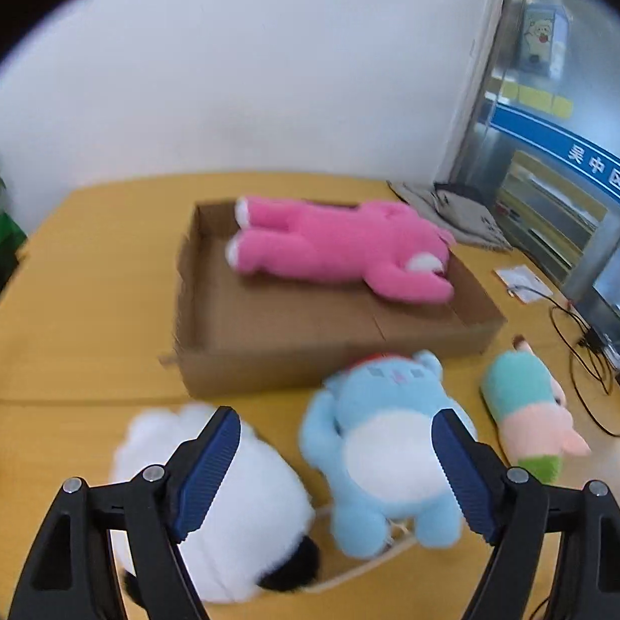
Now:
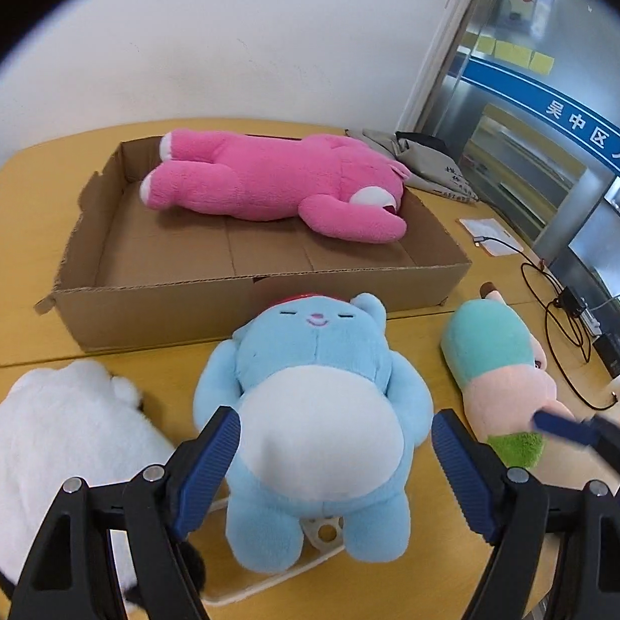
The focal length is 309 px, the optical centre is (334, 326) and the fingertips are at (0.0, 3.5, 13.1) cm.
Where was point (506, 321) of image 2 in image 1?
[532, 367]
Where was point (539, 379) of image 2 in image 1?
[558, 413]
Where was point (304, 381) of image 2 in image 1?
[388, 422]
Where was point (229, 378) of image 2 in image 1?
[334, 421]
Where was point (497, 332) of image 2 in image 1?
[524, 376]
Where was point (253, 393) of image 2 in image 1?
[352, 432]
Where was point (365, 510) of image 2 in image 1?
[432, 509]
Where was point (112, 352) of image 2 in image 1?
[219, 398]
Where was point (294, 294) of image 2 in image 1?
[370, 353]
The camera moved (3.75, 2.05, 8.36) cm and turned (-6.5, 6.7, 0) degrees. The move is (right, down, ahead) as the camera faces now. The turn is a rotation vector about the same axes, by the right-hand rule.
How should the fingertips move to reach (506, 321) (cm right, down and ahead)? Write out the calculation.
Match in image 1: (532, 367)
Lens distortion: too large to triangulate
Estimated depth ≈ 27.4 cm
Right of the camera ≈ 17.2 cm
Down from the camera ≈ -0.5 cm
Offset = (right, down, depth) - fingertips = (17.2, -0.5, 27.4) - (0.0, 3.5, 13.1) = (17.2, -4.0, 14.3) cm
Is that point where the fingertips would close? no
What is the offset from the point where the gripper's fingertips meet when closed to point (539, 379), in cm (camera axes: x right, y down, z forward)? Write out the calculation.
Match in image 1: (558, 413)
Lens distortion: too large to triangulate
Estimated depth ≈ 23.9 cm
Right of the camera ≈ 19.1 cm
Down from the camera ≈ 4.9 cm
Offset = (right, down, depth) - fingertips = (19.1, 4.9, 23.9) - (0.0, 3.5, 13.1) = (19.1, 1.4, 10.8) cm
Is that point where the fingertips would close? no
